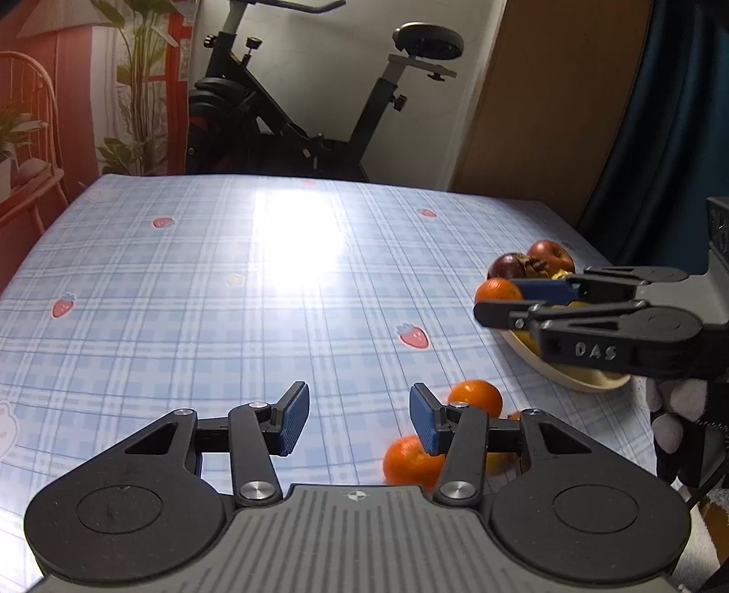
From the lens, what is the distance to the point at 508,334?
0.264 metres

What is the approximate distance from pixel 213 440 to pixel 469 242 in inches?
15.42

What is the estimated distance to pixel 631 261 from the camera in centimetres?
51.7

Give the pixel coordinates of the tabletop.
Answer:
(228, 273)

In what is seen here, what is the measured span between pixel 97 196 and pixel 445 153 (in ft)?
3.870

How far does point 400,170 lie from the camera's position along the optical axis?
49.77 inches

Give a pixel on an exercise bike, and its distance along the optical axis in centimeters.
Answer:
[272, 108], 91.0 centimeters

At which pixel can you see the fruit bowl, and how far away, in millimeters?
(588, 388), 229 millimeters

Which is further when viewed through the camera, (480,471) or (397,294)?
(397,294)

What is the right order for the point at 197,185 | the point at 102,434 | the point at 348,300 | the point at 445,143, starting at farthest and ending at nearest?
the point at 445,143
the point at 197,185
the point at 348,300
the point at 102,434

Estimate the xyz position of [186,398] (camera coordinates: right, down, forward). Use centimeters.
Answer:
(-11.4, 6.2, 18.8)

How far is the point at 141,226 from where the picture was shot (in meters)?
0.316

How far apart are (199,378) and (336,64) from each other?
121.7cm

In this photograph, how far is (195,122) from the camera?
92.4 centimetres

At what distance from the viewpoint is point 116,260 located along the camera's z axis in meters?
0.267

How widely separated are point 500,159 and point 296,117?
0.857 m

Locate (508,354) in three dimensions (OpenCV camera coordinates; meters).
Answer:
(0.127, 0.045, 0.273)

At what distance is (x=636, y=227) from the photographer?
1.621 ft

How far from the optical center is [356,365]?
23.9 centimetres

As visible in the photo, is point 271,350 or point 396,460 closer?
point 396,460
